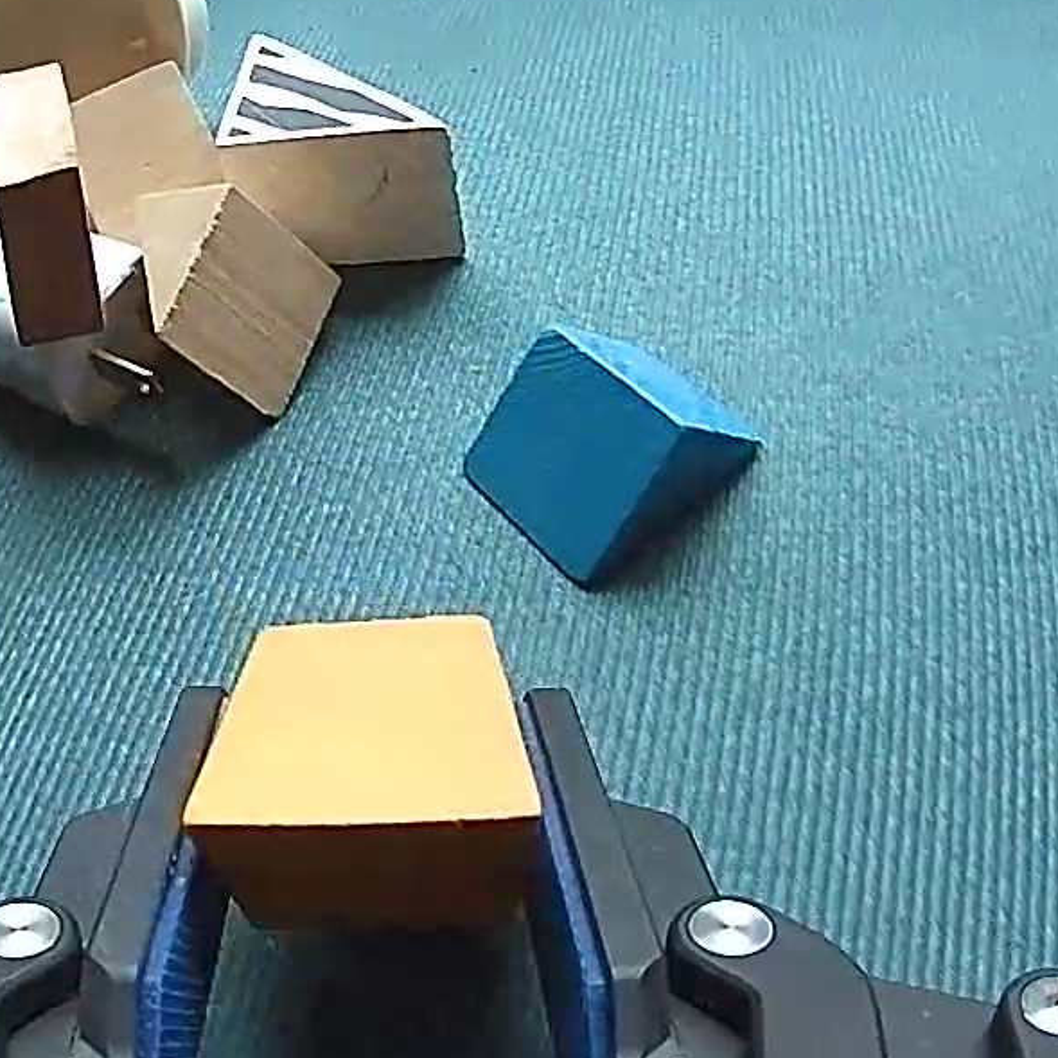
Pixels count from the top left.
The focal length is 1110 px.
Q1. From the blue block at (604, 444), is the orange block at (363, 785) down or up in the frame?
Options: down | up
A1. down

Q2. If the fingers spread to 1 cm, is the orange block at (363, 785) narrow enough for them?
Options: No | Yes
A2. No

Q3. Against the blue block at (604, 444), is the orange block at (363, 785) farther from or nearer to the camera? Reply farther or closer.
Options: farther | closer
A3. closer

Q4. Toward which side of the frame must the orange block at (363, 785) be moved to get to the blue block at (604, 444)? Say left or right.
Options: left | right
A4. right

